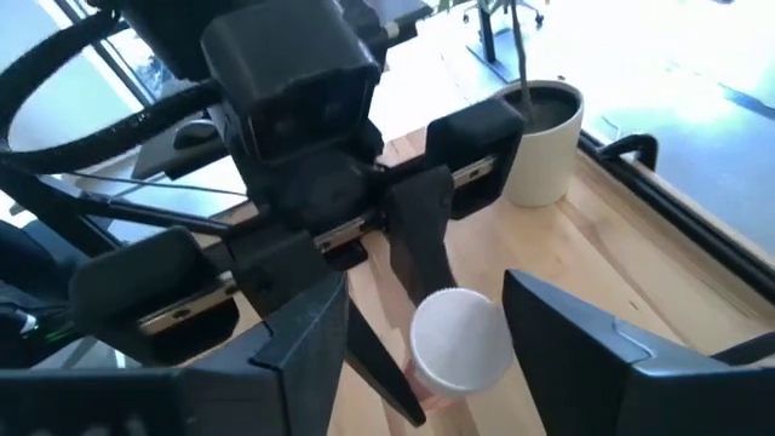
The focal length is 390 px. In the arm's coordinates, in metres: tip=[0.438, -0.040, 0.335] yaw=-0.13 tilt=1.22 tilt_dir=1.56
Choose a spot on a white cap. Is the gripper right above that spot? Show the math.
White cap: at (461, 346)
Going straight down, the gripper lands at: (435, 290)
Offset right in the picture: about 0.005 m
Offset up in the picture: about -0.014 m
Picture right, in the arm's axes = (cos(yaw), sin(yaw)) = (cos(-0.13), sin(-0.13)) = (0.992, -0.130)
Picture up, in the arm's axes = (-sin(yaw), cos(yaw)) = (0.130, 0.992)
Move = offset right * picture right + offset up * picture up = 0.005 * (0.992, -0.130) + (-0.014) * (0.130, 0.992) = (0.003, -0.015) m
New position = tip + move = (0.438, -0.040) + (0.003, -0.015) = (0.441, -0.055) m
Distance to move = sqrt(0.003^2 + (-0.015)^2) = 0.015 m
Lined up (within 0.02 m)? 0.015 < 0.02, so yes
